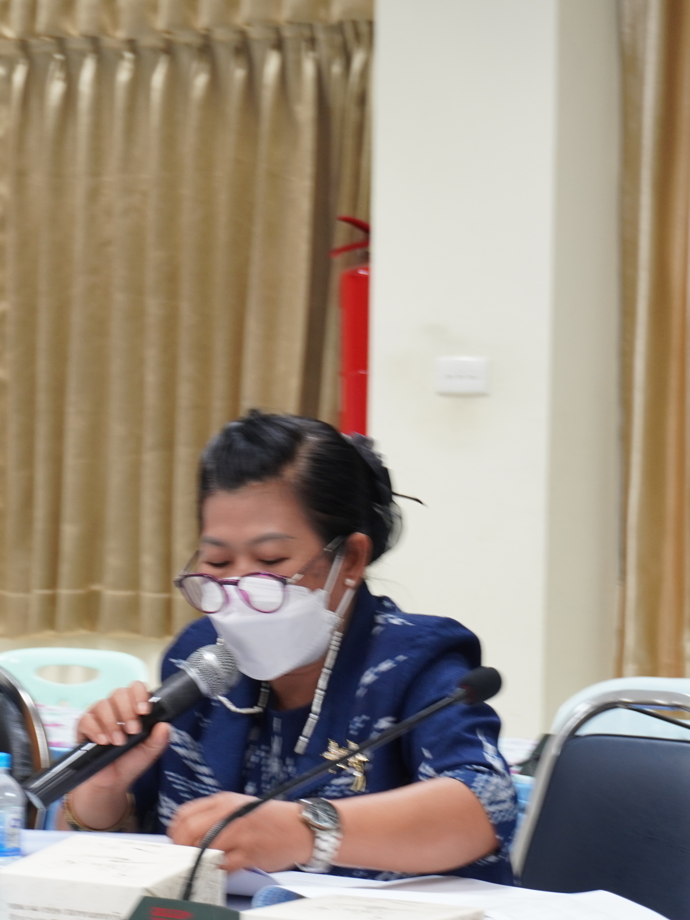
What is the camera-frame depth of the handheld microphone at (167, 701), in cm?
283.0
